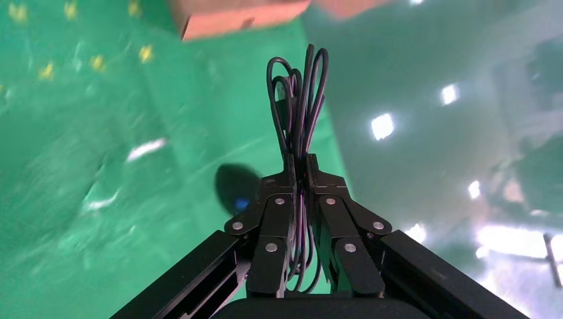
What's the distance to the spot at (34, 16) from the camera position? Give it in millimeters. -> about 285 mm
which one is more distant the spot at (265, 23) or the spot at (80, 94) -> the spot at (265, 23)
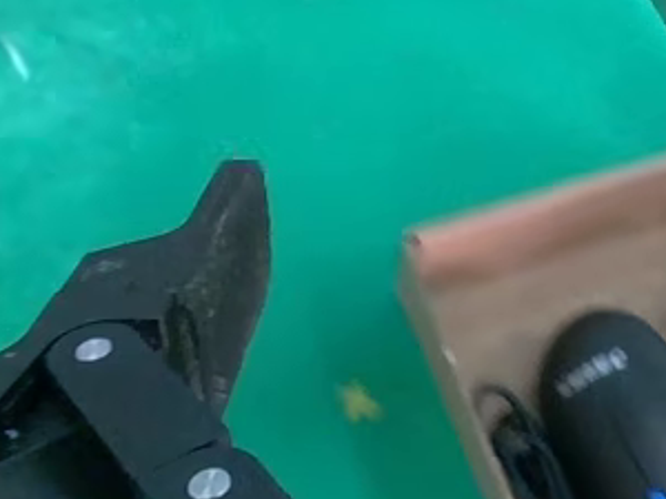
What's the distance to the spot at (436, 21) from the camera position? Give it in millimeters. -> about 549 mm
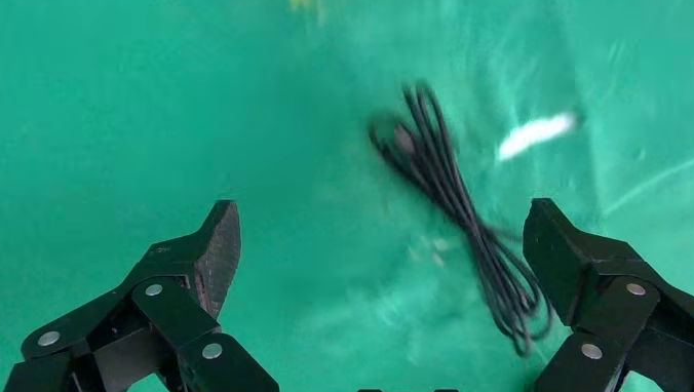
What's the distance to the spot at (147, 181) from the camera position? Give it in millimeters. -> about 204 mm
